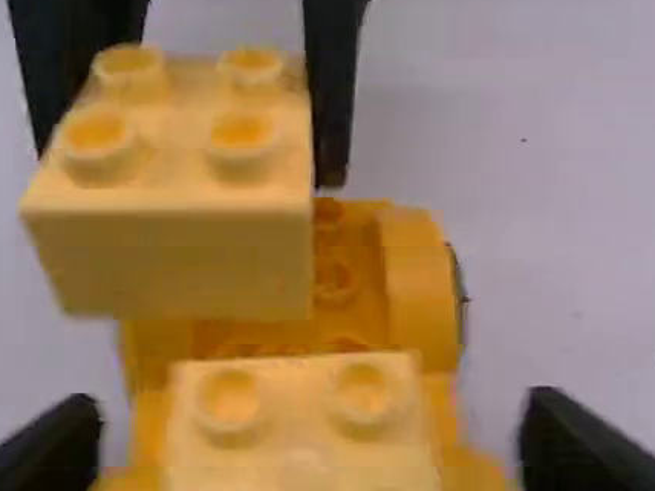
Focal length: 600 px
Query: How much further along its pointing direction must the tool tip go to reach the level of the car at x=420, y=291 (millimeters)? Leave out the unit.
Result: 10
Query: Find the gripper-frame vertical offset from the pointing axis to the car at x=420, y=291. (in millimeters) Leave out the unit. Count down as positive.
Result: -19
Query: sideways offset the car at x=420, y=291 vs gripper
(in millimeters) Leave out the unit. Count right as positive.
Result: +17
